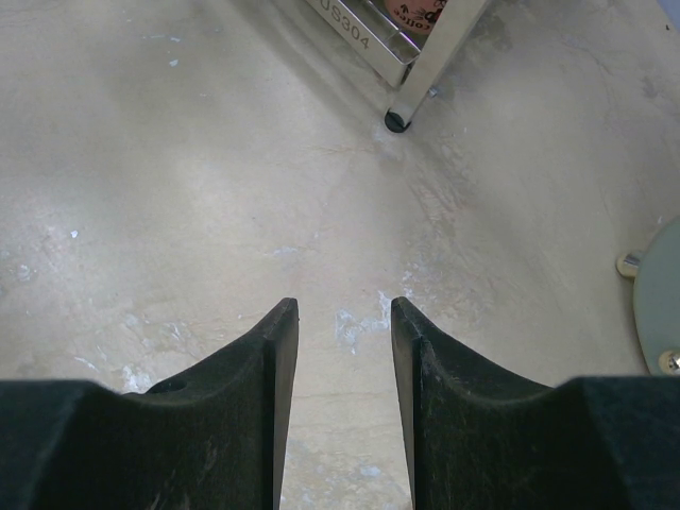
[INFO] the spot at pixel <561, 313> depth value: 14.5 in.
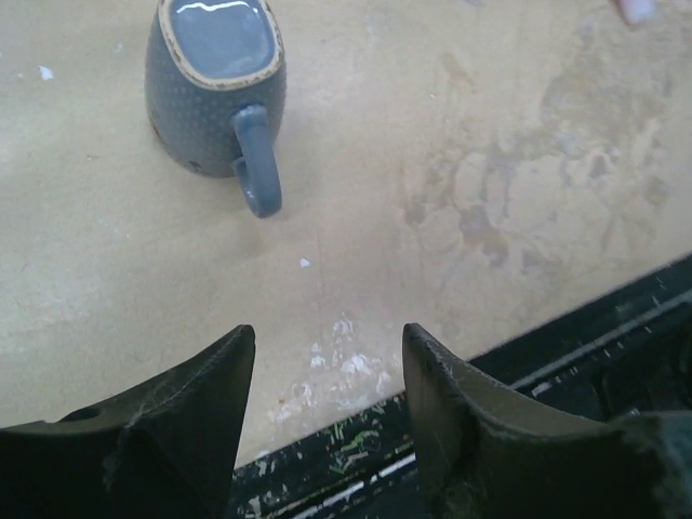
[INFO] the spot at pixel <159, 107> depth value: 7.1 in.
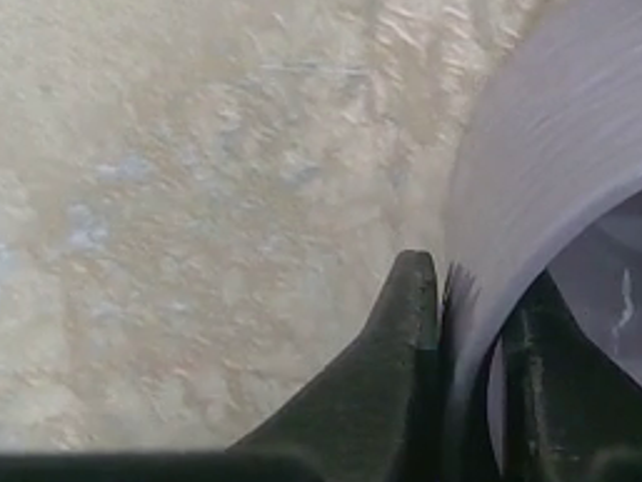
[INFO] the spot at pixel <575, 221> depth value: 4.2 in.
